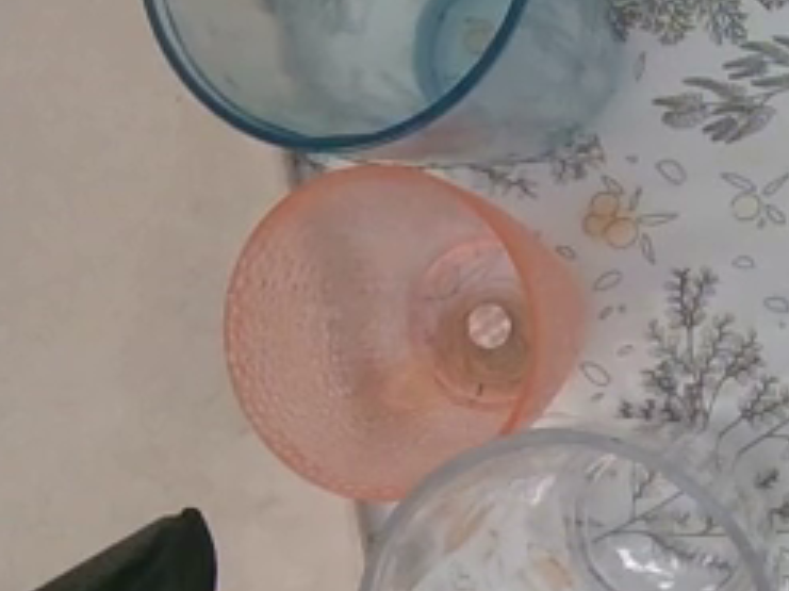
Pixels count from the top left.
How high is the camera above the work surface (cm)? About 36.7 cm.
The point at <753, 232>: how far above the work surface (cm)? About 0.0 cm.
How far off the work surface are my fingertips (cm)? About 22.4 cm.
